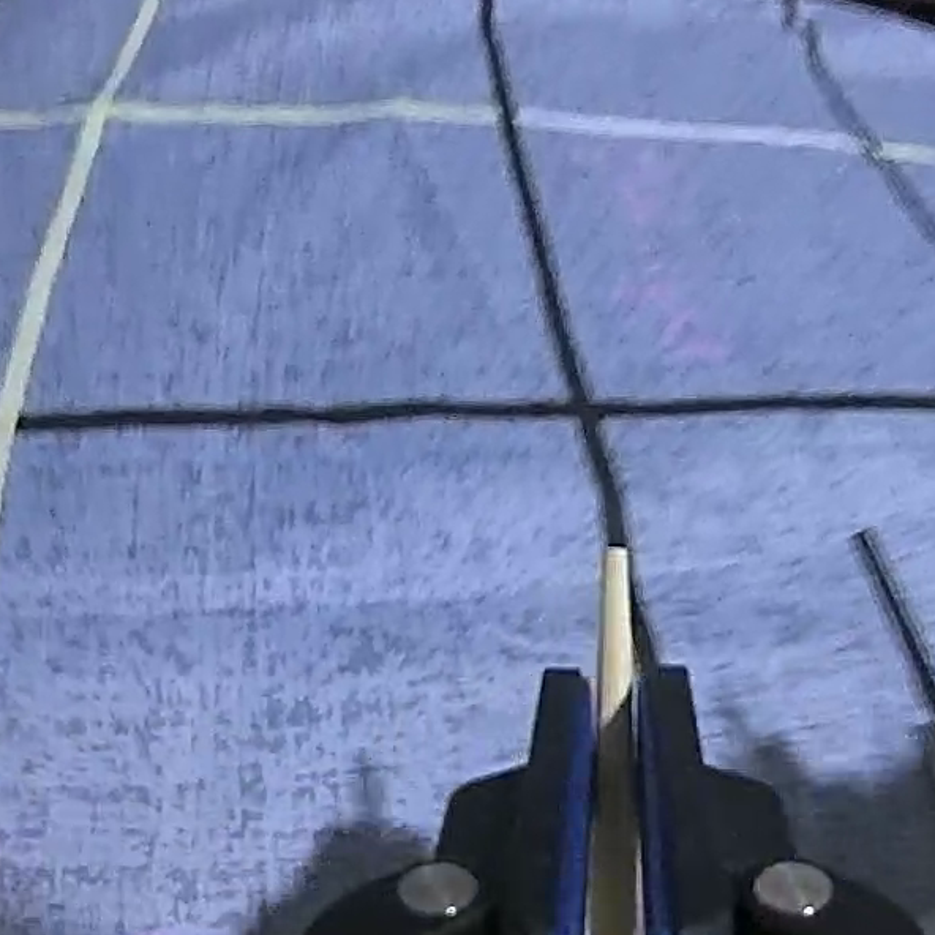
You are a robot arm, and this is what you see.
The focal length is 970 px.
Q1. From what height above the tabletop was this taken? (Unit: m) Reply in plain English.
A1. It's 0.200 meters up.

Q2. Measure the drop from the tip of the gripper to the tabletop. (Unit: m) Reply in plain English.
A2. I'd estimate 0.080 meters.

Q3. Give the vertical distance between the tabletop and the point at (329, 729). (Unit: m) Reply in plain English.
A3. Its height is 0.000 meters.

